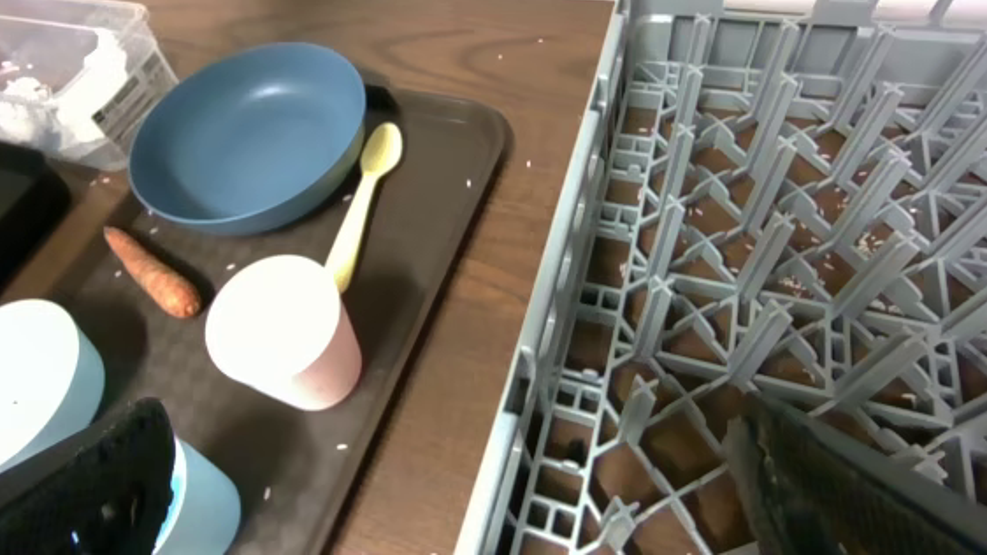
Which of the two gets the larger horizontal pixel coordinate, the carrot at <171, 290> or the yellow spoon at <381, 151>? the yellow spoon
On which side should I place a label so it stays clear of the brown tray at <273, 443>, right or left? right
If the image gets a direction arrow showing which way the yellow spoon at <381, 151> must move to reach the gripper, does it point left or right? right
In the camera image, which side of the carrot at <171, 290>, right or left, is the one farther from the gripper? left
Which side edge of the image, left or right, would the brown tray at <273, 443> reach first if pushed sideways along the shortest route out? left
Treating the image as a 2D array with row 0 at the bottom, is the yellow spoon at <381, 151> in a lower-numbered row than the carrot at <171, 290>? no
